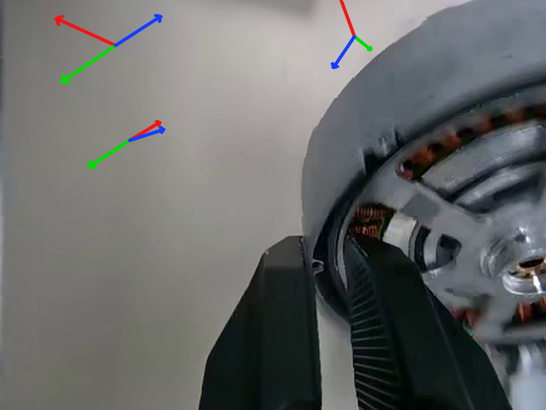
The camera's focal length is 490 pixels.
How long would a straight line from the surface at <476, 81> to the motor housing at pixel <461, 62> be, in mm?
4mm.
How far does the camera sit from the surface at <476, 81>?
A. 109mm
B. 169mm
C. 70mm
C
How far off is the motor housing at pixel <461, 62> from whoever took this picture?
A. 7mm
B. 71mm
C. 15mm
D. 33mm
B
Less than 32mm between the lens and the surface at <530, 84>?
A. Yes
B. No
B
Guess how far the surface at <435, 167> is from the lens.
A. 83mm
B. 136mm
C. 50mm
A
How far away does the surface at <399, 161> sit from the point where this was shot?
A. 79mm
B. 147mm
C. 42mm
A
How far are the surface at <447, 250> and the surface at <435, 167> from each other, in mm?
21mm.
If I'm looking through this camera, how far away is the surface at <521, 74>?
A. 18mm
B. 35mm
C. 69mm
C
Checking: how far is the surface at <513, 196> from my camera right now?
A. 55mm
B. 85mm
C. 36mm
B
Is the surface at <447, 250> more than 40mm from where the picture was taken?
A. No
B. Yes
B
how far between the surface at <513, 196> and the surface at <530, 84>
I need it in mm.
23mm.
